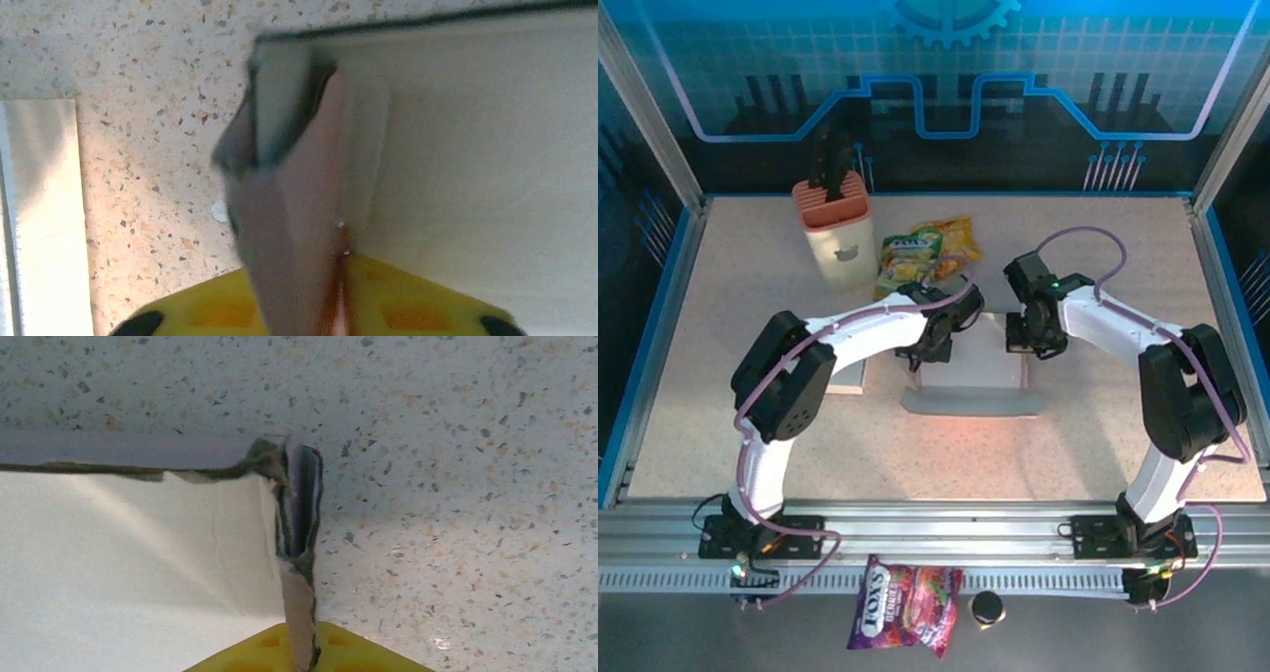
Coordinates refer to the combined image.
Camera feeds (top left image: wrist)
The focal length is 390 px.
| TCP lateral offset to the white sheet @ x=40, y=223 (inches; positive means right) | -3.6 |
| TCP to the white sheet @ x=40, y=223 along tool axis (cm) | 2.8 |
